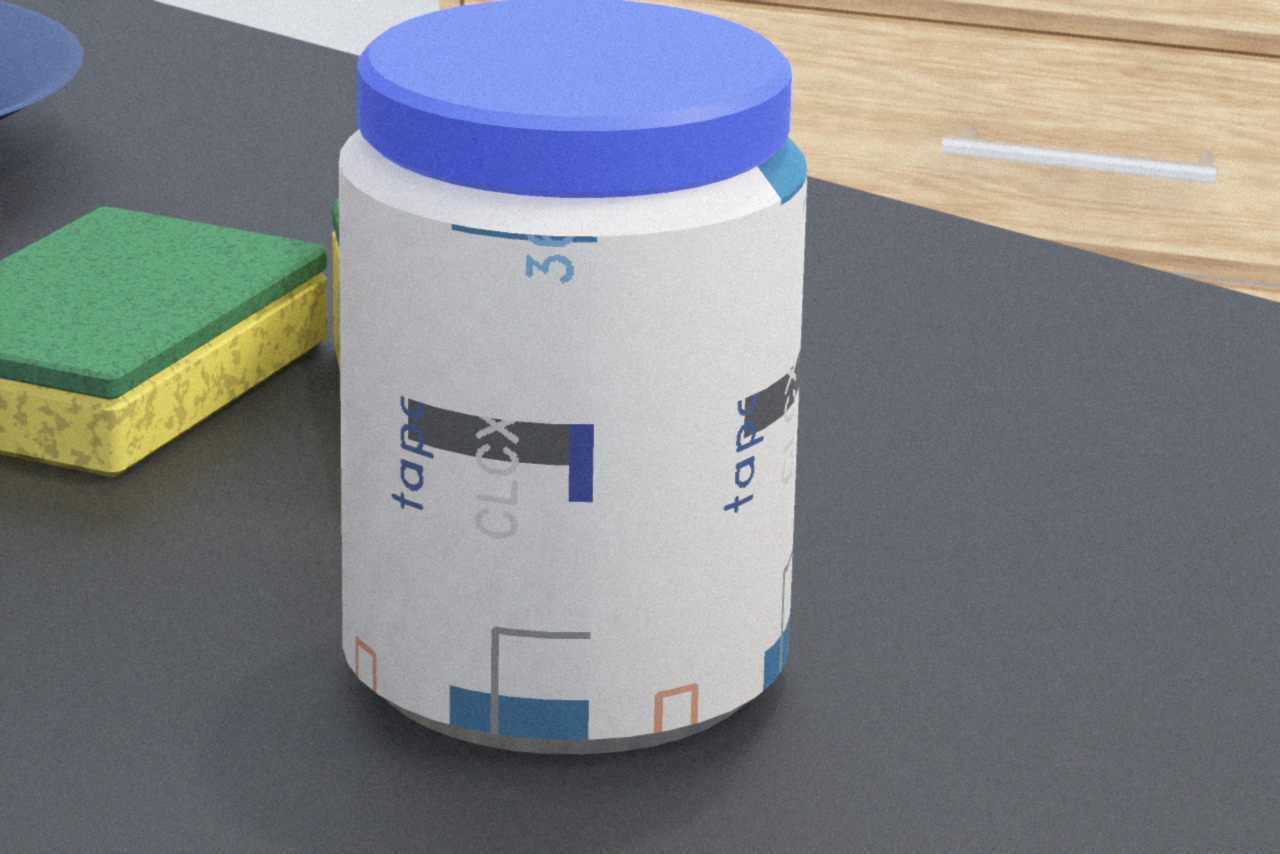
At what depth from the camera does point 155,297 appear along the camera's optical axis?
88.4 cm

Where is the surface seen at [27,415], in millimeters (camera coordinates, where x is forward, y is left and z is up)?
(852, 131, 2)

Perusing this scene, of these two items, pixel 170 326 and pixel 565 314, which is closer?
pixel 565 314

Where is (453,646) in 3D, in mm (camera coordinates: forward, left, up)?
(724, 34, -40)

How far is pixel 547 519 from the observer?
27.91 inches

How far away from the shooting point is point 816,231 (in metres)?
1.010

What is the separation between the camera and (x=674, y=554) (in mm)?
717

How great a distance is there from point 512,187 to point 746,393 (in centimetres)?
6.0

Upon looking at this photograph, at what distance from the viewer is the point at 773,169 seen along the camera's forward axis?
28.09 inches

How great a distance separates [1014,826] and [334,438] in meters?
0.222

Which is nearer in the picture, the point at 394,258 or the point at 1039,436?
the point at 394,258

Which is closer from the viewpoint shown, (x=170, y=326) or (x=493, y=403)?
(x=493, y=403)

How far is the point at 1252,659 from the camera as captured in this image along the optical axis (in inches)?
30.62

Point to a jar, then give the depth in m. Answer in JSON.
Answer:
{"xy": [569, 371], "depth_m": 0.698}

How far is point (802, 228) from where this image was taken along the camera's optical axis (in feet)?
2.381

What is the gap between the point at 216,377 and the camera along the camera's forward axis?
2.887 feet

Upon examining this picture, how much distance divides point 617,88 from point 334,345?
232mm

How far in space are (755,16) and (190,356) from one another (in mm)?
1534
